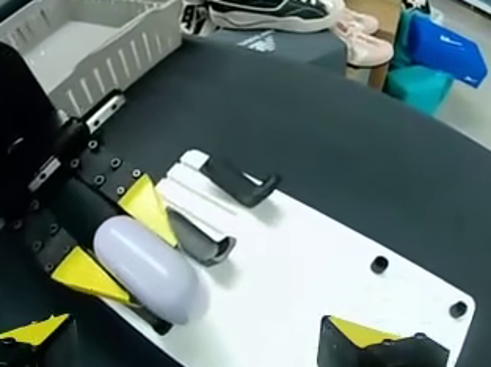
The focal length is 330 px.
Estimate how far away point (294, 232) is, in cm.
25.6
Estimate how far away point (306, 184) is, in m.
0.29
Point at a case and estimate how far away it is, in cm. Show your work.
Position in the image: (148, 270)
Endpoints: (129, 292), (172, 248)
Size in the image = sqrt((172 - 129)^2 + (292 - 248)^2) = 62 px
True size: about 2.3 cm
Depth = focal length * true size / size in the image = 330 * 2.3 / 62 = 12.2 cm
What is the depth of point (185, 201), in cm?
28.8
